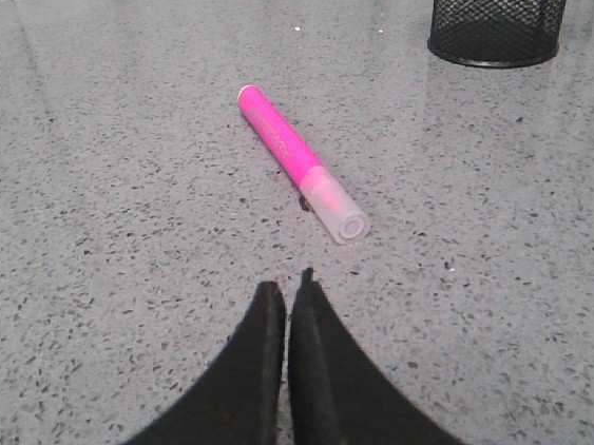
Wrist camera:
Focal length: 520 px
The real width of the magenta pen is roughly 15 millimeters.
